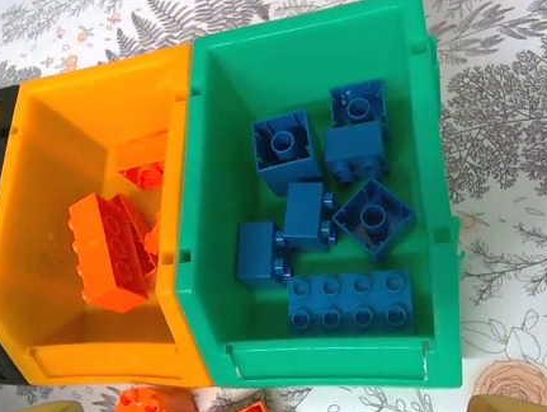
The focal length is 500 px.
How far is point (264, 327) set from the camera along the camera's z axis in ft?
0.917

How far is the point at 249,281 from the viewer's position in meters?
0.268

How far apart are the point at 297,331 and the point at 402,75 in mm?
154

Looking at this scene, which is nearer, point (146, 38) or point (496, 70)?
point (496, 70)

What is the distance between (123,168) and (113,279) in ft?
0.279

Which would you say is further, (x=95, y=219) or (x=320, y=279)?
(x=95, y=219)

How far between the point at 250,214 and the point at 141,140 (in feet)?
0.292

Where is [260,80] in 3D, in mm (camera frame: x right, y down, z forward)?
(-7, -71, 288)

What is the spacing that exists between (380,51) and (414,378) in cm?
16.5

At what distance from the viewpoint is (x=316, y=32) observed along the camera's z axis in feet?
0.830

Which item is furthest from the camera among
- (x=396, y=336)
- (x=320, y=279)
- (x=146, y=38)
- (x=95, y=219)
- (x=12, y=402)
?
(x=146, y=38)

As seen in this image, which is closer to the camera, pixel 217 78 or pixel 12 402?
pixel 217 78

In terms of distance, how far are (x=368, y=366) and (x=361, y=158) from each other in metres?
0.108

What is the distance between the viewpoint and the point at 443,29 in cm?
31.6

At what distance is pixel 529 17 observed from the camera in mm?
299

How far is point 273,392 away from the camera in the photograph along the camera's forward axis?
27.0 centimetres

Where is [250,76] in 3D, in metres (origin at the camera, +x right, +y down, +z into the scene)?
(-0.013, -0.073, 0.286)

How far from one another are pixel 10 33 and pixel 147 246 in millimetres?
308

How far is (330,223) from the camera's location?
0.261 meters

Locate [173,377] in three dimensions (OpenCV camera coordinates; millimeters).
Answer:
(-53, 90, 256)

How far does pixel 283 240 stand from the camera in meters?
0.266

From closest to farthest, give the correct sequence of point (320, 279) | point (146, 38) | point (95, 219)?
point (320, 279) < point (95, 219) < point (146, 38)

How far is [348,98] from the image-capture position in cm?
29.8
